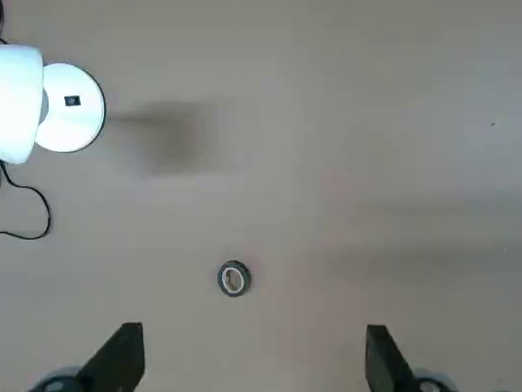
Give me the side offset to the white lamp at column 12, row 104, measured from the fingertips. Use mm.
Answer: Left by 223 mm.
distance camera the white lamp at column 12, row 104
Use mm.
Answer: 324 mm.
